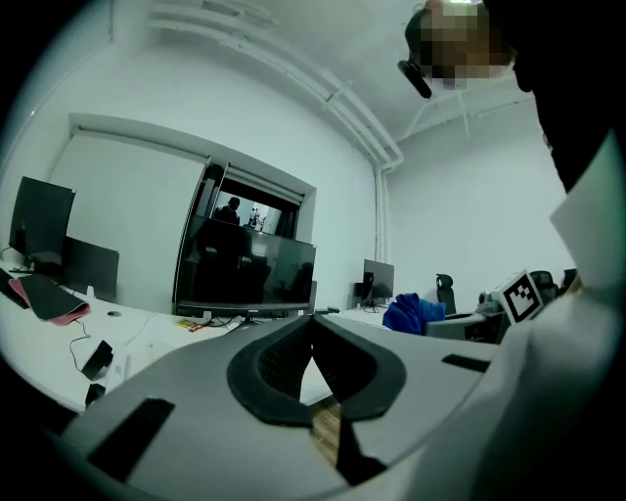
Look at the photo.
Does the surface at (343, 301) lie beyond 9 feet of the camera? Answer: nope
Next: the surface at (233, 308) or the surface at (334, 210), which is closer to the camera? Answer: the surface at (233, 308)
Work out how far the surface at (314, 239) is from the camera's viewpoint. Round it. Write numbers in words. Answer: four feet
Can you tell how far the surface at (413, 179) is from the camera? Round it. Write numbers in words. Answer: six feet
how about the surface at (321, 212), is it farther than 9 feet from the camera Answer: nope
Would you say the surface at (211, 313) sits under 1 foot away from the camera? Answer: nope
